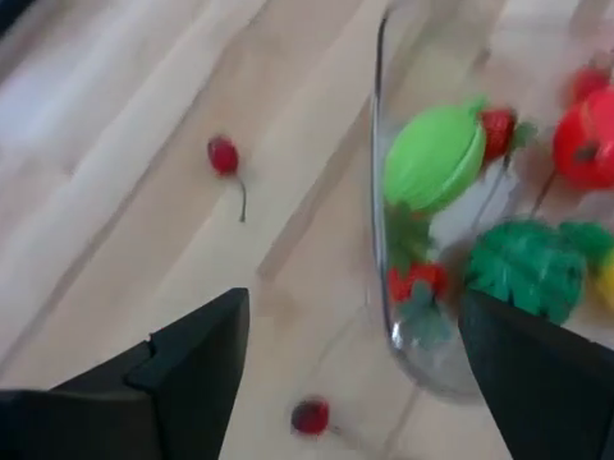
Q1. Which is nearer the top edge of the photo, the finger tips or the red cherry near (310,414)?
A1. the finger tips

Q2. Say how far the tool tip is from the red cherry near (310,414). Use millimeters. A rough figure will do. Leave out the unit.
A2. 140

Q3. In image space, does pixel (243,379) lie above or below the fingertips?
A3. below

